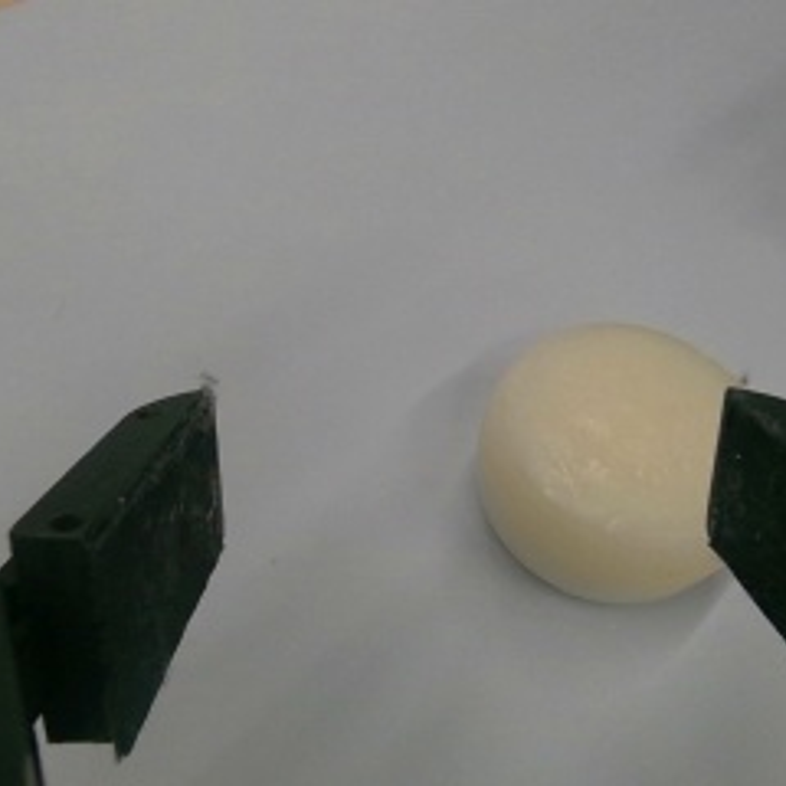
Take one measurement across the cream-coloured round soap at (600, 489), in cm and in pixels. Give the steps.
Real size: about 6.5 cm
Opposite edges: (587, 596), (620, 327)
Size in pixels = sqrt((620 - 587)^2 + (596 - 327)^2) = 271 px
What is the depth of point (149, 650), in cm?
7.6
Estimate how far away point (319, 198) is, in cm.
25.7
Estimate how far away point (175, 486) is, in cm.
8.3
